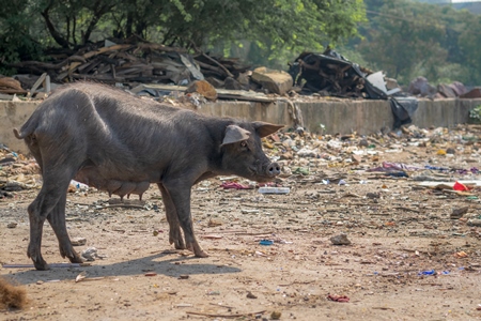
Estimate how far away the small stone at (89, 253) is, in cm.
669.1
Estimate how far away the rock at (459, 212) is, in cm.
926.6
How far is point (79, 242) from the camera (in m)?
7.39
